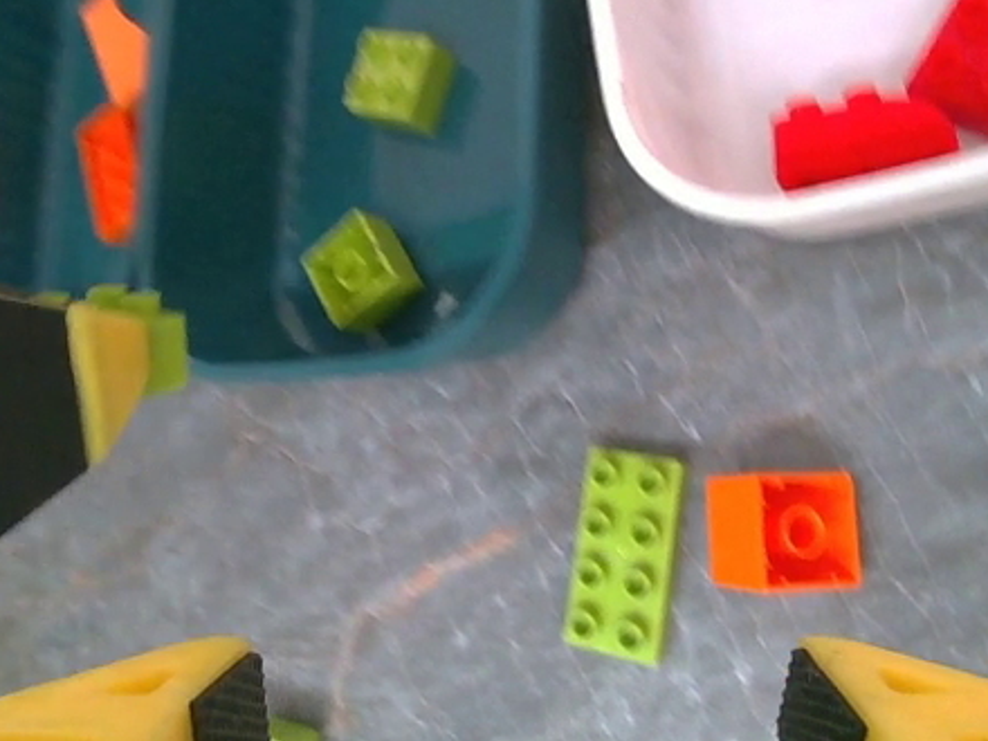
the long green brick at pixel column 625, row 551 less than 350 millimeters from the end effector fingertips yes
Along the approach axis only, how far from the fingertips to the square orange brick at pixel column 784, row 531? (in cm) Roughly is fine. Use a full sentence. Along the tool axis, the square orange brick at pixel column 784, row 531 sits beyond the tool tip by 13 centimeters.
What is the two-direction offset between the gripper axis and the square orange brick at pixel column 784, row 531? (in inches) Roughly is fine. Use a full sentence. In the tool frame, pointing the fingers straight at the square orange brick at pixel column 784, row 531 calls for a shift of 3 inches right and 3 inches down.
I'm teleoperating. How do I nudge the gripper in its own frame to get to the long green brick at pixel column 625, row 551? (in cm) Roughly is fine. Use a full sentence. The TCP reaches the long green brick at pixel column 625, row 551 after a tool-frame translation of 3 centimeters right, 11 centimeters down and 15 centimeters forward.
